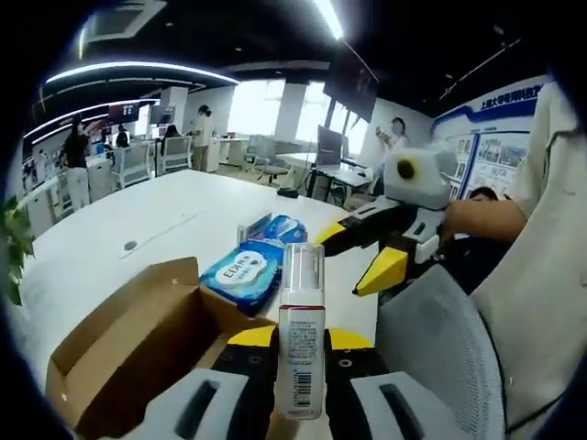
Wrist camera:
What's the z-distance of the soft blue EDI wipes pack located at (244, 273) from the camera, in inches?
~12.7 inches
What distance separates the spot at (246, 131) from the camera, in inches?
~167.8 inches
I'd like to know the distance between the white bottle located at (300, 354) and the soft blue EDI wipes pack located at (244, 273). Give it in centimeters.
~24.8 centimeters
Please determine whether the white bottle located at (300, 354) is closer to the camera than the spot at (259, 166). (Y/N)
Y
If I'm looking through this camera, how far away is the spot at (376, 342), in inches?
~12.3 inches
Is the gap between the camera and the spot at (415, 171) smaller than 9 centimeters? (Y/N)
N
